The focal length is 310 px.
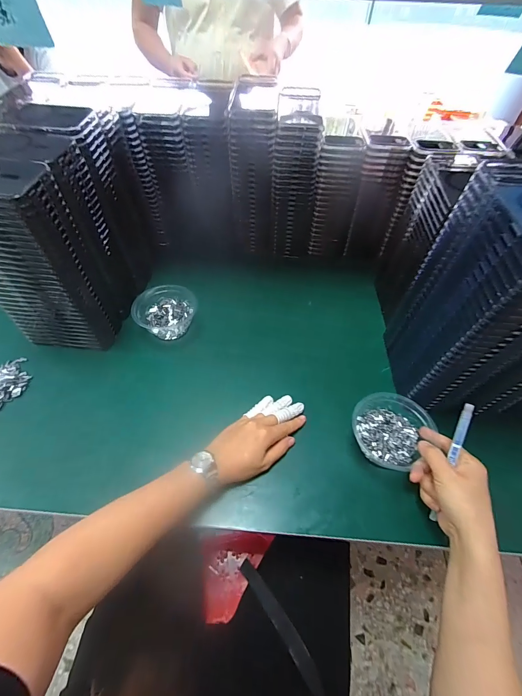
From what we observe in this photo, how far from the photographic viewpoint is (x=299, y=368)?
566mm

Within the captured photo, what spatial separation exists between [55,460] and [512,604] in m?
1.435

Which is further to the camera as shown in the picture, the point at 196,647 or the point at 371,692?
the point at 371,692

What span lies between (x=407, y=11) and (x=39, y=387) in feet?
5.939

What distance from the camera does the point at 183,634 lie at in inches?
25.30

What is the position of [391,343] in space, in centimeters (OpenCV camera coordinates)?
(23.3, -0.9, 55.1)

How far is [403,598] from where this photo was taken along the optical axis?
38.25 inches

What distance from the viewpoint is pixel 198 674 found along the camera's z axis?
2.008 feet

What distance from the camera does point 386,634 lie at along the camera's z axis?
931mm

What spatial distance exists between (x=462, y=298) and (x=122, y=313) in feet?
1.801

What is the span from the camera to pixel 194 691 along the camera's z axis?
23.57 inches

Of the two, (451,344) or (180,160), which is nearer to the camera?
(451,344)

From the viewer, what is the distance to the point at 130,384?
512mm

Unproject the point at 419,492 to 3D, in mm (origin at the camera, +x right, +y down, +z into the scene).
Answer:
(210, 192, 410)

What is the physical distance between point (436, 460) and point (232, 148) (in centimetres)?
61.2

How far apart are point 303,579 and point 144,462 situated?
324mm

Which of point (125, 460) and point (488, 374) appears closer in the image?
point (488, 374)

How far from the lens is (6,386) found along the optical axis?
1.637 ft

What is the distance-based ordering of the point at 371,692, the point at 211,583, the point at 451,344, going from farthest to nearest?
the point at 371,692 → the point at 211,583 → the point at 451,344

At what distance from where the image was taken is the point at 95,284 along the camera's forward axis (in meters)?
0.494

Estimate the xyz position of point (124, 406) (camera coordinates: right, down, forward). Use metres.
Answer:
(-0.220, 0.094, 0.497)

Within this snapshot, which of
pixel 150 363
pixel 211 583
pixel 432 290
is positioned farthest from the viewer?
pixel 211 583

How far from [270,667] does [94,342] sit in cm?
72.4
